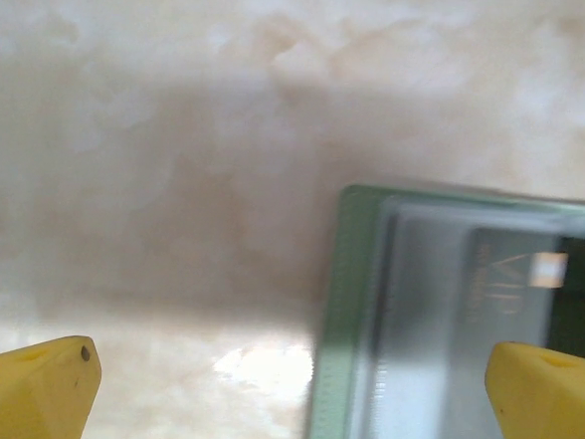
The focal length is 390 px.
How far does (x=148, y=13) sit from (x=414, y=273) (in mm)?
117

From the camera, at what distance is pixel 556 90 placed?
0.419ft

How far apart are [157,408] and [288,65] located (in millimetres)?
124

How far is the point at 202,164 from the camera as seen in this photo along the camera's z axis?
0.128 metres

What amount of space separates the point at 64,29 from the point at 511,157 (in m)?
0.152

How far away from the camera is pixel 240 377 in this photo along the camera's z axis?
0.134 metres

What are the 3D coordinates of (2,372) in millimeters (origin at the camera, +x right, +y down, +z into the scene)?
(-54, 28, 72)

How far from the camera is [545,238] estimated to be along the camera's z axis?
122 millimetres

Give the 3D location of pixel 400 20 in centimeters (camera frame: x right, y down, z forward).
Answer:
(3.5, -6.4, 12.5)

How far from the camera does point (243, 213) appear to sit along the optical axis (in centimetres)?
12.9

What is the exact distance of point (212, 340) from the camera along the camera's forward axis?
0.436ft

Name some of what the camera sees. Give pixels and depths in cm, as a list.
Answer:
- card holder (426, 303): 12.2 cm

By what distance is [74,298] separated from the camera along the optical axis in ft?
0.429

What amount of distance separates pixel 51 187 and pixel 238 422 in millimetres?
102

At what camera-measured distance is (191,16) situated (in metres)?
0.124
